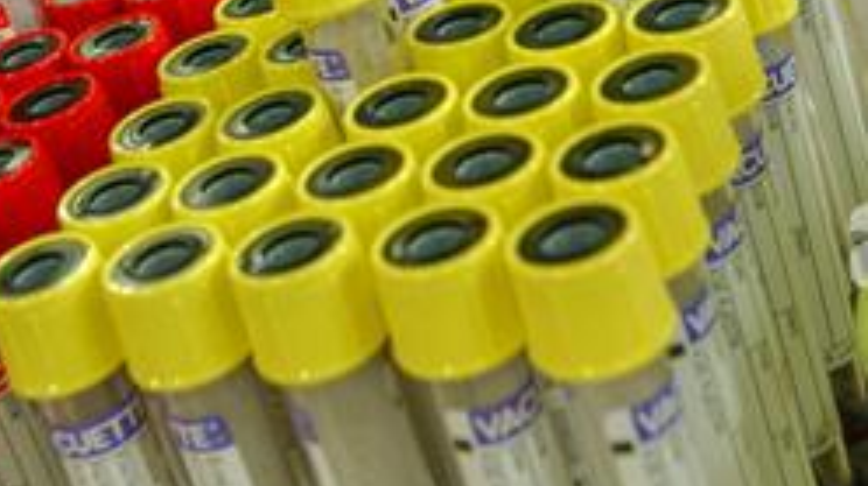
<question>What width must the gripper clear to close on the yellow tube cap at (589, 291) in inches? Answer in JSON.</question>
<answer>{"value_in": 0.7}</answer>
